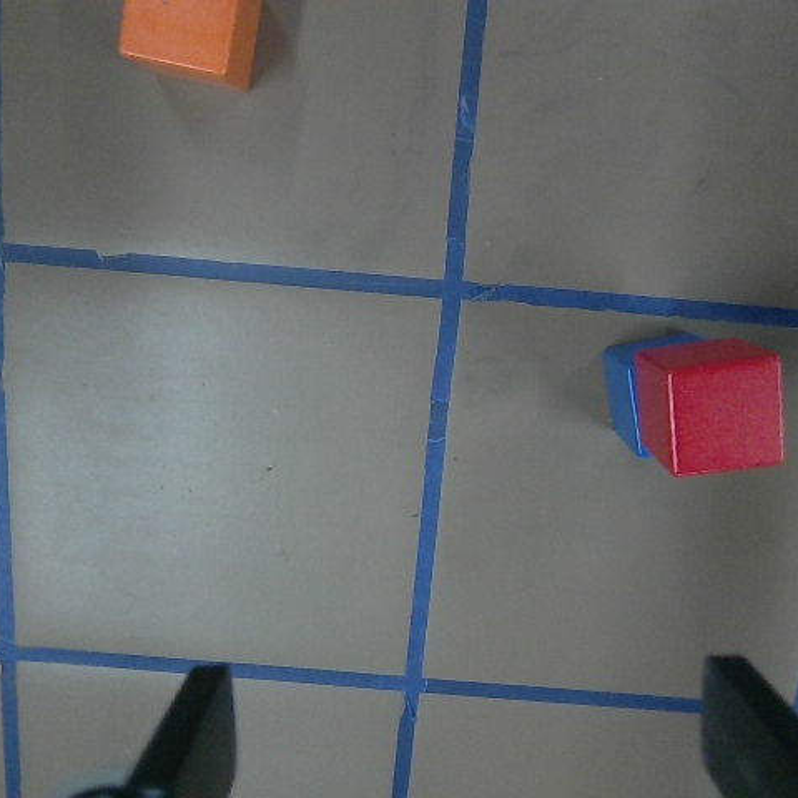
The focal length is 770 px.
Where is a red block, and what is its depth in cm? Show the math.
Location: (710, 394)
Endpoints: (641, 412), (781, 401)
Apparent size = sqrt((781 - 641)^2 + (412 - 401)^2) = 140 px
Physical size ≈ 6.1 cm
Depth = focal length * physical size / apparent size = 770 * 6.1 / 140 = 33.5 cm
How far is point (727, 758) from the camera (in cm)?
13.4
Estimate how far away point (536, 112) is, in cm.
39.5
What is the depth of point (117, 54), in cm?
39.0
